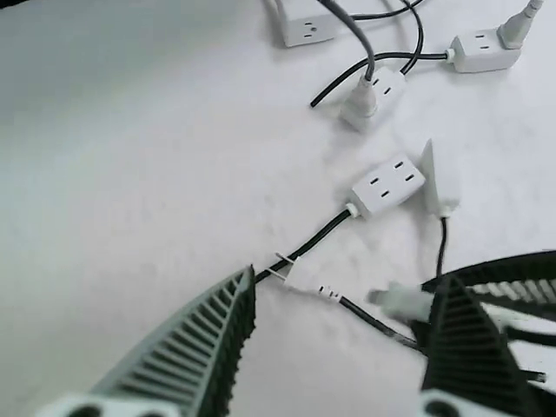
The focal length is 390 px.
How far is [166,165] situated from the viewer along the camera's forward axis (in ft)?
0.91

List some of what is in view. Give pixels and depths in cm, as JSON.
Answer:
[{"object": "socket", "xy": [388, 184], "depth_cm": 26.3}]

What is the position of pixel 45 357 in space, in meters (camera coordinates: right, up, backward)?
(-0.139, -0.096, -0.246)

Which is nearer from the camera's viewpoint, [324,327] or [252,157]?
[324,327]

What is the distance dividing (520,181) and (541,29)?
5.19 inches

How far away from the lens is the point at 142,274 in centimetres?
25.8

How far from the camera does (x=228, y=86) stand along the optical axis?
0.29 meters

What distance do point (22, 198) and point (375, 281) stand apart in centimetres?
24.6

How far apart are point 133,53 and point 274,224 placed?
0.17 m

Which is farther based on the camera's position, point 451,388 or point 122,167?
point 122,167

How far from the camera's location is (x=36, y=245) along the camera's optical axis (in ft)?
0.87

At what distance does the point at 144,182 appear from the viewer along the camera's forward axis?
0.904 feet

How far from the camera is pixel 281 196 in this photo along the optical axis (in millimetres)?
270

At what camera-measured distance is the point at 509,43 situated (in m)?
0.29

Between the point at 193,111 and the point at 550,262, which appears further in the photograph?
the point at 193,111

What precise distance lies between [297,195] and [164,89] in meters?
0.13

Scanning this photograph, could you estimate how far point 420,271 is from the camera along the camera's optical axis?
0.26 meters

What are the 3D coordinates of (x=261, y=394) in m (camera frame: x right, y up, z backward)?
(-0.004, -0.114, -0.237)
